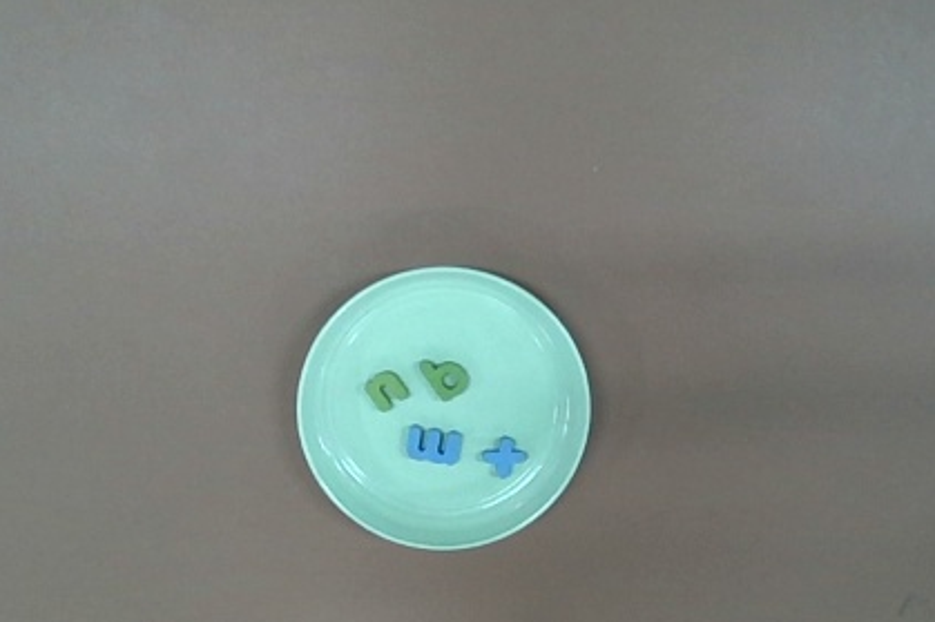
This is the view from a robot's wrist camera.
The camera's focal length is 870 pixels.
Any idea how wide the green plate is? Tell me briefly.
I'd say 20.0 centimetres.
